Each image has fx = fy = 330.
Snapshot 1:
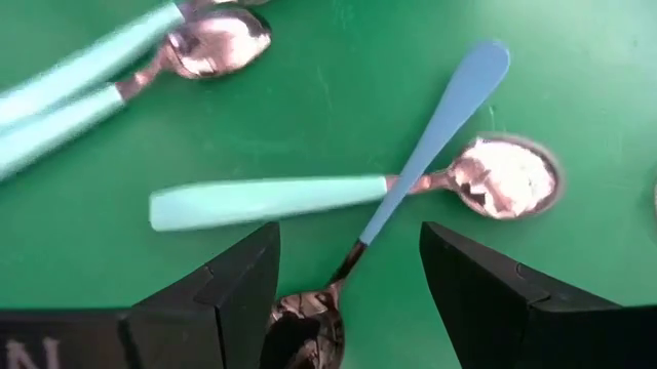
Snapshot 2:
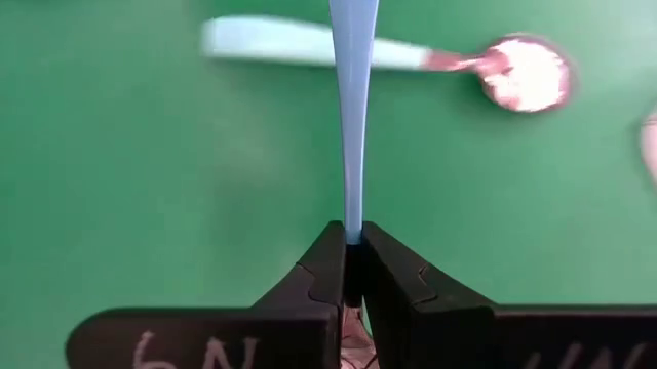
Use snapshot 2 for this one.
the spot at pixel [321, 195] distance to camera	7 inches.
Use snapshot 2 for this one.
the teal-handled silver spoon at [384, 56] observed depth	6 inches.
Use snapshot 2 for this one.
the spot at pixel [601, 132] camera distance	7 inches.
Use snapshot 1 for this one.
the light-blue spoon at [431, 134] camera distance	6 inches.
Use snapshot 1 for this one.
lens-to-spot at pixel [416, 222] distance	6 inches.
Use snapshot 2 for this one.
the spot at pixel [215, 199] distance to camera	7 inches.
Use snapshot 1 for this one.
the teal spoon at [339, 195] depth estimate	6 inches.
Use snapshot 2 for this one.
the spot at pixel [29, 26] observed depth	7 inches.
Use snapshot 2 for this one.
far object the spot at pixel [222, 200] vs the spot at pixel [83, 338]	The spot at pixel [222, 200].
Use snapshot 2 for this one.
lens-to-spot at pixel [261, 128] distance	7 inches.
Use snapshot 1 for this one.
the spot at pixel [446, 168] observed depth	6 inches.
